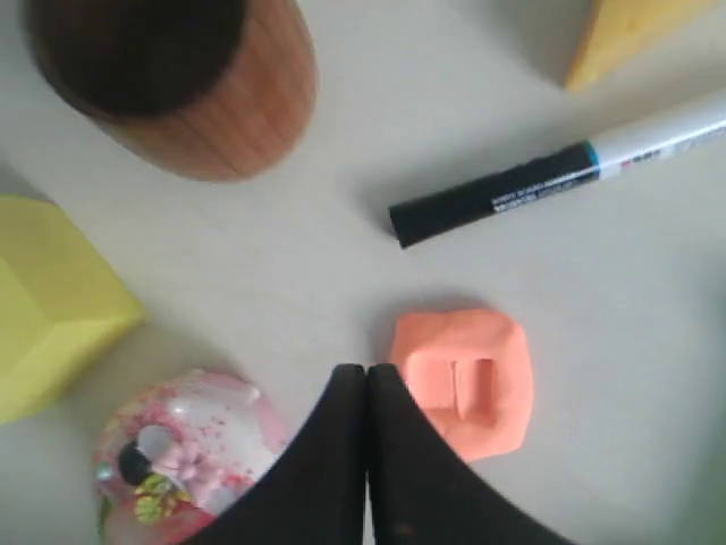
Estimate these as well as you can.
Question: What is the Euclidean distance between the clay located at (465, 382) and the surface at (115, 467)?
Answer: ~12.5 cm

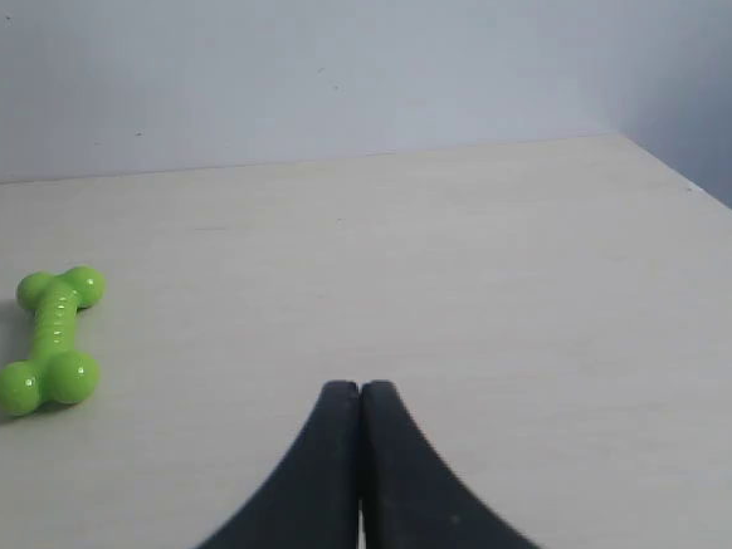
Question: What is the Euclidean distance between the surface at (356, 357) and the green bone toy located at (49, 339)?
Answer: ~19.0 cm

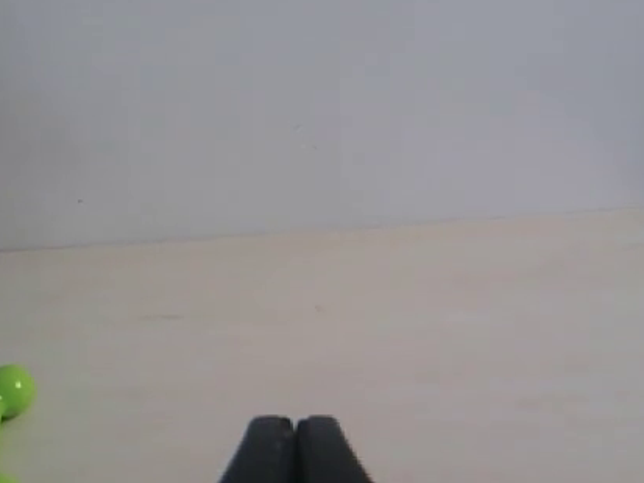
Question: What is the Euclidean distance between the surface at (183, 312) and the surface at (300, 109)?
Answer: ~19.9 cm

